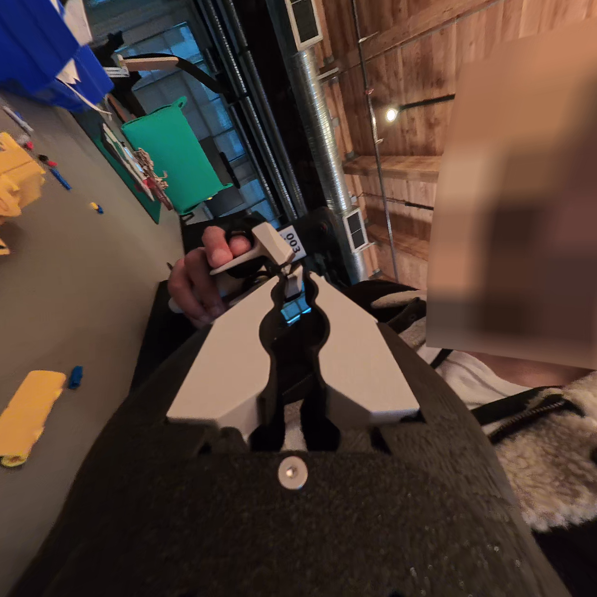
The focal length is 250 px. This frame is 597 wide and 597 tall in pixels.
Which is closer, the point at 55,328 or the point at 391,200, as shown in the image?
the point at 55,328

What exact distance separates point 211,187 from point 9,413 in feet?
4.338

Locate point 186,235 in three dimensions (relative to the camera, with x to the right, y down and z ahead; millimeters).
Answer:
(-560, -312, 1247)

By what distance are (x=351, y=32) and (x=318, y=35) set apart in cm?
64.0

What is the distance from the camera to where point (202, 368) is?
7.6 cm

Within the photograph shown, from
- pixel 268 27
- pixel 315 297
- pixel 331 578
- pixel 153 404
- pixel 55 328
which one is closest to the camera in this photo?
pixel 331 578

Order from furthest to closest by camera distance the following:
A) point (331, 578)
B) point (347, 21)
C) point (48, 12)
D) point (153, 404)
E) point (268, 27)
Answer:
1. point (268, 27)
2. point (347, 21)
3. point (48, 12)
4. point (153, 404)
5. point (331, 578)

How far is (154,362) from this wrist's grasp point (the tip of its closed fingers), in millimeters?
163

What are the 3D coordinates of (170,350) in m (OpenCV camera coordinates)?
(-0.127, 0.052, 0.249)

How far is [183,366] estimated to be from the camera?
0.254ft

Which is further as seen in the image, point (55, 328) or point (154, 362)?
point (154, 362)

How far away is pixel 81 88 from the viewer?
0.412 meters

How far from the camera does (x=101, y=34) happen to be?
4626 millimetres

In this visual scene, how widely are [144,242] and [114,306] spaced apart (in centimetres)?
25.4

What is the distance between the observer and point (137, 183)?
70.2cm

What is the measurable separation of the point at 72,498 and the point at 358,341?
80mm

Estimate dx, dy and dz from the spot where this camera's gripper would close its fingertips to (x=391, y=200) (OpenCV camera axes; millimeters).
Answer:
(1507, -1573, 3887)

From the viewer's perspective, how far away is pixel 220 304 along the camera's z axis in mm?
240

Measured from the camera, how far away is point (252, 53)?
4.461 metres

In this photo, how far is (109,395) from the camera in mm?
174

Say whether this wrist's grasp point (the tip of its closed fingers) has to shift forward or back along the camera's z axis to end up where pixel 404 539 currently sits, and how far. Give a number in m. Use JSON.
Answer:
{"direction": "back", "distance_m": 0.111}

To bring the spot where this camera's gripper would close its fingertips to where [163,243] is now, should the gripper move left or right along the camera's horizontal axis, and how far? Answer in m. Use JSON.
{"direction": "left", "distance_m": 0.315}

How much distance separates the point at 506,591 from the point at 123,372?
0.235 m

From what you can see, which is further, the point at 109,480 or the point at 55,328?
the point at 55,328

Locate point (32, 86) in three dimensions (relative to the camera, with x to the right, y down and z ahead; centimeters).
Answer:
(-28.9, -23.0, 27.2)

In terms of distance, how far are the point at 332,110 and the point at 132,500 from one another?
190.85 inches

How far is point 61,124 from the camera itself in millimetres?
400
